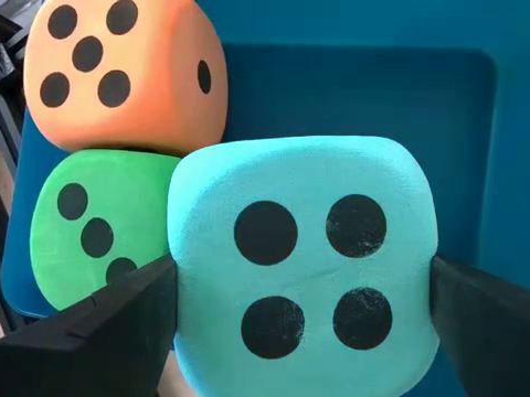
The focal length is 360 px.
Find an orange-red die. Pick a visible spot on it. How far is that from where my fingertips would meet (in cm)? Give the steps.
Where the fingertips would meet: at (305, 263), depth ~ 11.0 cm
Orange-red die: at (126, 75), depth ~ 15.4 cm
Forward = object depth - fingertip depth = 15.4 - 11.0 = 4.4 cm
Right of the fingertips ~ -7.3 cm
Down from the fingertips ~ -7.4 cm
Total distance = sqrt(forward**2 + right**2 + down**2) = sqrt(4.4**2 + (-7.3)**2 + (-7.4)**2) = 11.3 cm
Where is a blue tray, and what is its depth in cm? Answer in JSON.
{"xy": [447, 75], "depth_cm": 20.2}
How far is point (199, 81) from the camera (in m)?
0.179
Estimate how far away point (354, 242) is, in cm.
9.7
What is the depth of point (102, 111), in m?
0.156
